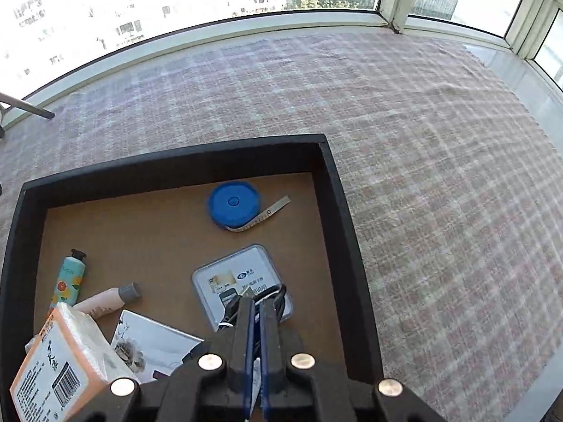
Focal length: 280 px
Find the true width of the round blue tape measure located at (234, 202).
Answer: 49 mm.
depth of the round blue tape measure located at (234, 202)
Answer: 269 mm.
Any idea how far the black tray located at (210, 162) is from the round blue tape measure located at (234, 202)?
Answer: 45 mm.
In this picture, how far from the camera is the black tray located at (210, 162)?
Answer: 269 mm.
